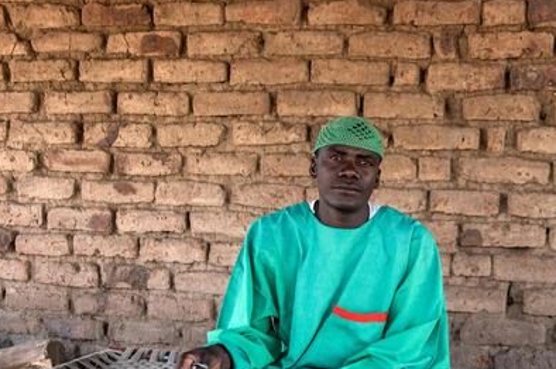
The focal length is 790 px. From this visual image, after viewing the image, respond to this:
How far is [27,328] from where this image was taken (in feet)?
14.1

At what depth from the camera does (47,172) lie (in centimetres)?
426

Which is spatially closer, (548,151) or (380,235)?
(380,235)

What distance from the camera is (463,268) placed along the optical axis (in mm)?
3545

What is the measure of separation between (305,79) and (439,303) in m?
1.46

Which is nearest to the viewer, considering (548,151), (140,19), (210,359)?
(210,359)

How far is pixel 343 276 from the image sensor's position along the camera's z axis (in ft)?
9.01

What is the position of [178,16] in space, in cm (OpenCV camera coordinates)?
(-46, -80, 398)

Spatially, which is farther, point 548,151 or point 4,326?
point 4,326

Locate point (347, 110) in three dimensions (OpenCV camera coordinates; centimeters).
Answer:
(33, -34, 370)

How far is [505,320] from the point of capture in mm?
3501

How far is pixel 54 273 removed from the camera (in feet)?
13.9

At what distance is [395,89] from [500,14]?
567 millimetres

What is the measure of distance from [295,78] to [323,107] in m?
0.19

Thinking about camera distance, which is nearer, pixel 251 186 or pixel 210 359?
pixel 210 359

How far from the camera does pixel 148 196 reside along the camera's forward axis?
4.05m

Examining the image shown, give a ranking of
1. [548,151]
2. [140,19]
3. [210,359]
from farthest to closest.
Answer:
[140,19] > [548,151] > [210,359]

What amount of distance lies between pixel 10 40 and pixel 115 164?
32.6 inches

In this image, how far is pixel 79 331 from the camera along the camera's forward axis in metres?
4.21

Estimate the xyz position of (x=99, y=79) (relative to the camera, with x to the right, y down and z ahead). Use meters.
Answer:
(-0.87, -0.51, 4.14)

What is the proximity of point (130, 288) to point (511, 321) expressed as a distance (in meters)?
1.91

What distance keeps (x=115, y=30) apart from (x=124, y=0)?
15 centimetres

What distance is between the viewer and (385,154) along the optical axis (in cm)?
365
